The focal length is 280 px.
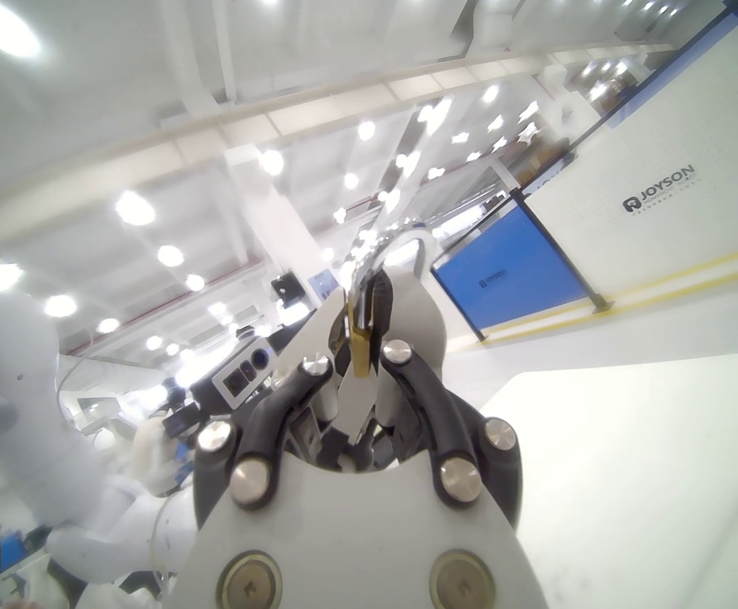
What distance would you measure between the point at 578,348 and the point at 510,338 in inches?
40.39

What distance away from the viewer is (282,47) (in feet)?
7.86

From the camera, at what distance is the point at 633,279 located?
6.046ft

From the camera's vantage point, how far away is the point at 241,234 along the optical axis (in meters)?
3.92

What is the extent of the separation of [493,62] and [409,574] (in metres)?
5.09

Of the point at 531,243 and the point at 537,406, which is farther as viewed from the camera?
the point at 531,243

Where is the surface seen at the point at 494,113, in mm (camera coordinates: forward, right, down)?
(4464, 2251, -3053)

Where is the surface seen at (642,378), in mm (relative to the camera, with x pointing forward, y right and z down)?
(412, 454, 133)

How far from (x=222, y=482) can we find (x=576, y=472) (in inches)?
18.49

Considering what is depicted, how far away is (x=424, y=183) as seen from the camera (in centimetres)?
519.0

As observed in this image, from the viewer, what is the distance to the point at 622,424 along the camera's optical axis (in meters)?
0.36

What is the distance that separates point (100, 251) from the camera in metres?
2.84

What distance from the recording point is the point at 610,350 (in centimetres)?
156.5

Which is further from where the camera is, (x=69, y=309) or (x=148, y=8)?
(x=69, y=309)

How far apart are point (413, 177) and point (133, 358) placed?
19.384 feet

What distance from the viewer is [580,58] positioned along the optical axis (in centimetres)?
412.4

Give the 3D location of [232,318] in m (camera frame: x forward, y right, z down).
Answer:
(5.723, -2.656, 0.481)

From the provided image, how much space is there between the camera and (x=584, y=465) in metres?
0.35

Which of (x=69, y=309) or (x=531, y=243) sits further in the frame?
(x=69, y=309)

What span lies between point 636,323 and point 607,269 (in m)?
0.52

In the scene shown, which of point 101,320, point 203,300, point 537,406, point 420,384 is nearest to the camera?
point 420,384

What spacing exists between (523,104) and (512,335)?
169.46 inches

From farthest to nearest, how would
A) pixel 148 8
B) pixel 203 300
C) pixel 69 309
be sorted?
1. pixel 203 300
2. pixel 69 309
3. pixel 148 8
